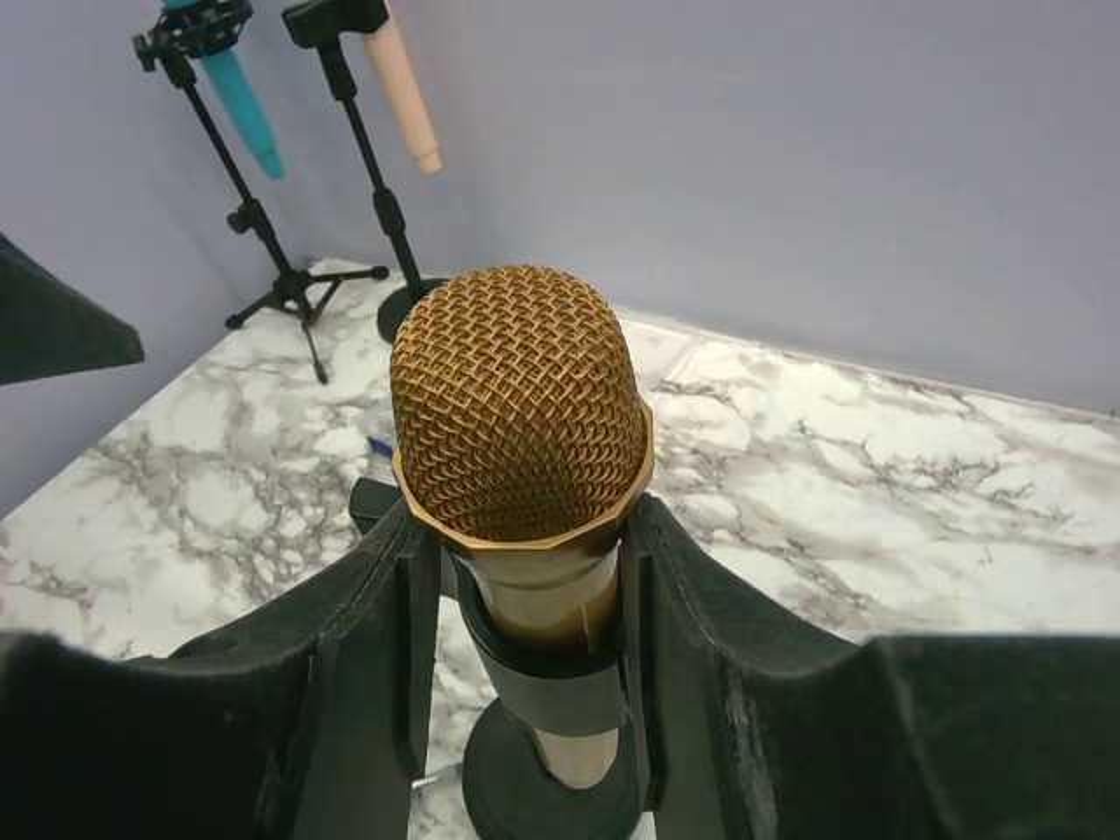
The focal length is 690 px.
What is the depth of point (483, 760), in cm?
40.7
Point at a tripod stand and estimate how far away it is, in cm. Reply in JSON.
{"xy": [196, 30], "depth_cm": 60.9}
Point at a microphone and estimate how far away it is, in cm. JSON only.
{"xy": [522, 459], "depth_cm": 10.9}
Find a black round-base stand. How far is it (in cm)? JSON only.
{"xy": [515, 804], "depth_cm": 38.8}
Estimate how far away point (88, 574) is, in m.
0.584
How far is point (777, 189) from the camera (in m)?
0.546
